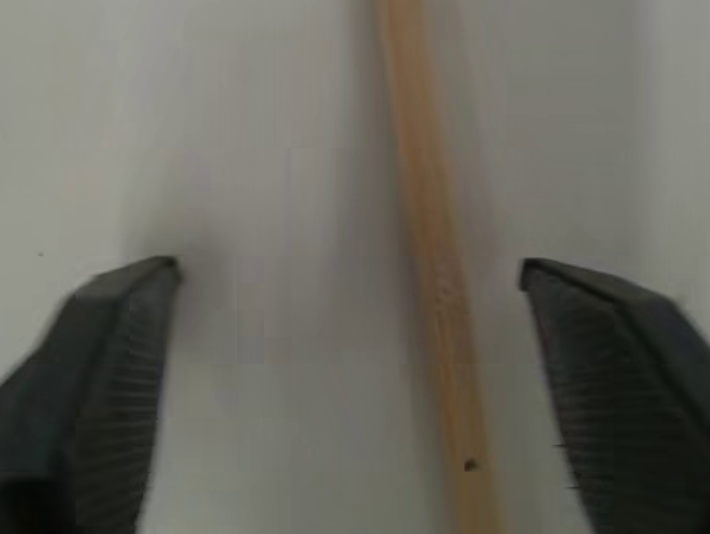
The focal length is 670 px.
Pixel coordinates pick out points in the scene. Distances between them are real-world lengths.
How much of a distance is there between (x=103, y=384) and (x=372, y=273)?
0.050 meters

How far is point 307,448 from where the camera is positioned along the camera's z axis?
103 millimetres

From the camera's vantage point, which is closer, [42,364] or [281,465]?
[42,364]

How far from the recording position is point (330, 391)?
0.341 feet

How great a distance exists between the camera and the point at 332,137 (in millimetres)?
106

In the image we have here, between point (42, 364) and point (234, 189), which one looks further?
point (234, 189)

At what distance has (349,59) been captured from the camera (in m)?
0.107

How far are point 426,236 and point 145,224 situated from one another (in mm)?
44

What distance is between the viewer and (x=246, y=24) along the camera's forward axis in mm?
105

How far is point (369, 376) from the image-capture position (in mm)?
105

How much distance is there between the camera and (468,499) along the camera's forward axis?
0.330ft

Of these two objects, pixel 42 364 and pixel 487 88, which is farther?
pixel 487 88

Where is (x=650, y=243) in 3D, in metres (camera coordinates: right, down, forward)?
(0.048, -0.004, 0.112)

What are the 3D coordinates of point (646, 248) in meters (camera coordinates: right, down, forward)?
(0.047, -0.003, 0.112)

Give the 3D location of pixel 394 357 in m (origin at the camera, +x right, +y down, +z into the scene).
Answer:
(0.006, 0.014, 0.105)

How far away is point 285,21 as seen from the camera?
0.106 m

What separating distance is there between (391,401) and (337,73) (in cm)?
5.3

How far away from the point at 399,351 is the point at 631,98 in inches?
2.25

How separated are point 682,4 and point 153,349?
0.338 feet

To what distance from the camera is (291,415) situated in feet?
0.337

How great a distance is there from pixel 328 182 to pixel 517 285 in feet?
0.111
